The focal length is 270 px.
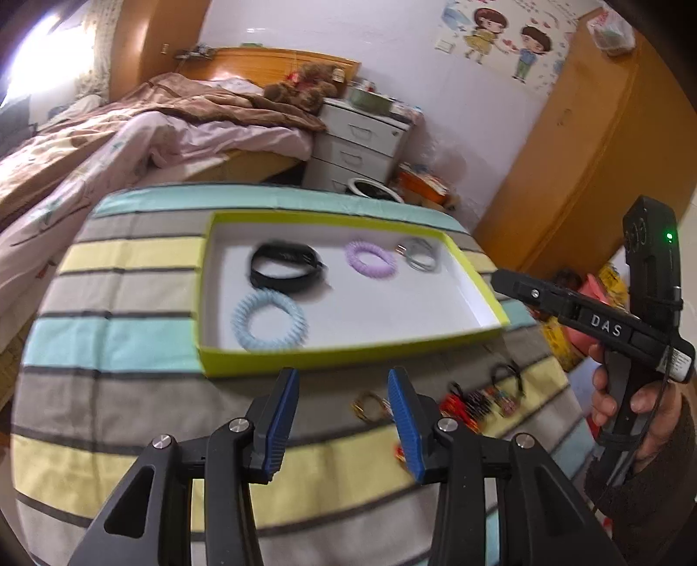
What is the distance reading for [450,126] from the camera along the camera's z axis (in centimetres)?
120.7

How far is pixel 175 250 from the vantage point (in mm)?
215

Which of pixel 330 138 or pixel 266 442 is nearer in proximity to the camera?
pixel 266 442

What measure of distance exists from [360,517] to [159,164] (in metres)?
0.789

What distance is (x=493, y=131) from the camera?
113.2 centimetres

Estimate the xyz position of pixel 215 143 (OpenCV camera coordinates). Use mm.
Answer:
(-395, -492, 636)

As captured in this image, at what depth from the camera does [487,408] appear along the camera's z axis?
6.99 inches

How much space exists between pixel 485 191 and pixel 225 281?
166.2 centimetres

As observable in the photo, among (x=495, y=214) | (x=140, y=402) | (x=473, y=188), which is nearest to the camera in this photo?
(x=140, y=402)

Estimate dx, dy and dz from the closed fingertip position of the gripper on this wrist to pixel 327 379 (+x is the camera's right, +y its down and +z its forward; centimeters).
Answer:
(-1.2, 1.8, 5.1)

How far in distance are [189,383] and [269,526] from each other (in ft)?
0.331

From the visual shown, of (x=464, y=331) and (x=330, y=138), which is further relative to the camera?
(x=330, y=138)

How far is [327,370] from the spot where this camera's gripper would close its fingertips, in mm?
58

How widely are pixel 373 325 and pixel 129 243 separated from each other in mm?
256

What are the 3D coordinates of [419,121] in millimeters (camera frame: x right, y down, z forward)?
(418, -1036, 1213)

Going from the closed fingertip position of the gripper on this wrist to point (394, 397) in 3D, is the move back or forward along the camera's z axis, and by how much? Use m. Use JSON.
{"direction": "back", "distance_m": 0.027}

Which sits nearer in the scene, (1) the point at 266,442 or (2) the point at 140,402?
(1) the point at 266,442

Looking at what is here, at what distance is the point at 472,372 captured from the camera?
226 millimetres

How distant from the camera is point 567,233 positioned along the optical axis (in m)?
0.667

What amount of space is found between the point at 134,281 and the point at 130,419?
0.397 ft

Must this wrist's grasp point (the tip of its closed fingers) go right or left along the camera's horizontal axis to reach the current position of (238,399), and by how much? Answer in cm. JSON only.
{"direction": "left", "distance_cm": 6.7}

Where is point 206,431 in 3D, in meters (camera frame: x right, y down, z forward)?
(-0.082, 0.075, 0.130)

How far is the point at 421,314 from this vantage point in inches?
10.01

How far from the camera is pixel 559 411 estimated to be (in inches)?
8.79

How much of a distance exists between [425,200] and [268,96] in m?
0.985

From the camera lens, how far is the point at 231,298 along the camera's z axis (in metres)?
0.201

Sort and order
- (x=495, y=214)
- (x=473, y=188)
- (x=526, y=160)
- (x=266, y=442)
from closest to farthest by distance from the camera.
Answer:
(x=266, y=442)
(x=526, y=160)
(x=495, y=214)
(x=473, y=188)
